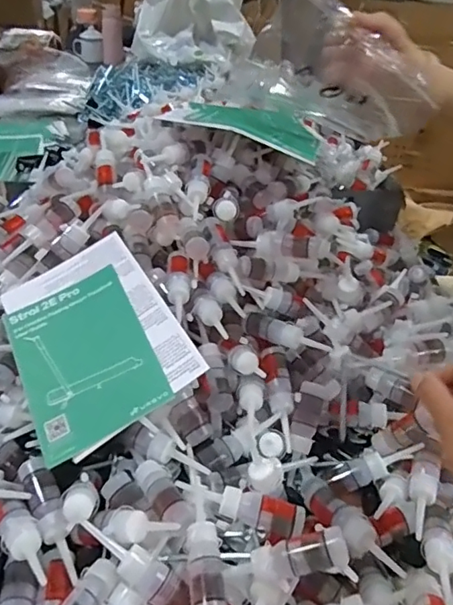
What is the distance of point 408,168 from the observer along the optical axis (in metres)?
1.63

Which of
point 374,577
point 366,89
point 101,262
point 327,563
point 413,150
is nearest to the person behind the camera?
point 327,563

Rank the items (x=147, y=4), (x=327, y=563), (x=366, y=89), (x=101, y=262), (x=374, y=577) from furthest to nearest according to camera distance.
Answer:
(x=147, y=4), (x=366, y=89), (x=101, y=262), (x=374, y=577), (x=327, y=563)

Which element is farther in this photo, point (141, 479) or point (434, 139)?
point (434, 139)

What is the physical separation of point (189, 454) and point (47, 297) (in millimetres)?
222

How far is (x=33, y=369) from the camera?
0.52 m

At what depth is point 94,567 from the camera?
42.4 centimetres

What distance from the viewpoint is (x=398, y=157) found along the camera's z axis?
1.60m

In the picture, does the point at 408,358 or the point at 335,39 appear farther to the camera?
the point at 335,39

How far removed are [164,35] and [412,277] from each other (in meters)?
1.10

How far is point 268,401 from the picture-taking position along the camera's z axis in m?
0.54

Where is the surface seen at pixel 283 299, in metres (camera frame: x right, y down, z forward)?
(0.065, -0.005, 0.594)

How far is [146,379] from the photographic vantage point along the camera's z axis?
0.49 metres

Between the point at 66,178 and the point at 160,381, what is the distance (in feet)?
1.17

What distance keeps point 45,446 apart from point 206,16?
1357 millimetres

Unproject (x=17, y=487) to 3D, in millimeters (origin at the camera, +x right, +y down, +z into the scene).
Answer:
(-183, 161, 472)

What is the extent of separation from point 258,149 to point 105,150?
0.21 meters

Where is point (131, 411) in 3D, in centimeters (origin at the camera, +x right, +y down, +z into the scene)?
(-8.4, 9.6, 47.5)

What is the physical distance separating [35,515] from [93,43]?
5.733ft

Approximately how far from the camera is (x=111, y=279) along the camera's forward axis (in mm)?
560

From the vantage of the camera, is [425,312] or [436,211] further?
[436,211]

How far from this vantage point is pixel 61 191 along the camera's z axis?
0.70 metres

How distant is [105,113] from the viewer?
1077 mm
